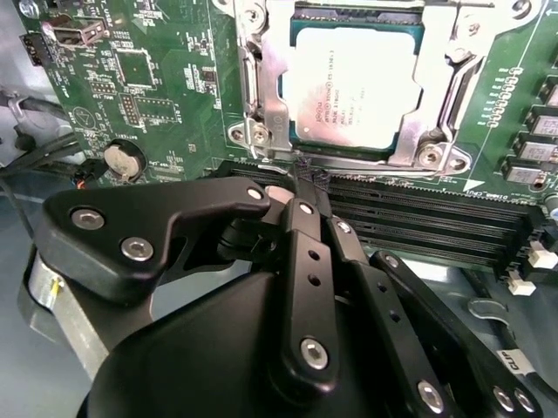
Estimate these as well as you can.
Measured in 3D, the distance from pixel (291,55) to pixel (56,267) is 4 inches.
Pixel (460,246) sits 6 inches from the camera.
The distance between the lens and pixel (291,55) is 5 inches.
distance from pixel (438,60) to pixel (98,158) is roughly 7 inches
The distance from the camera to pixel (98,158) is 8 inches.
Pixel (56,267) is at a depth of 3 inches.
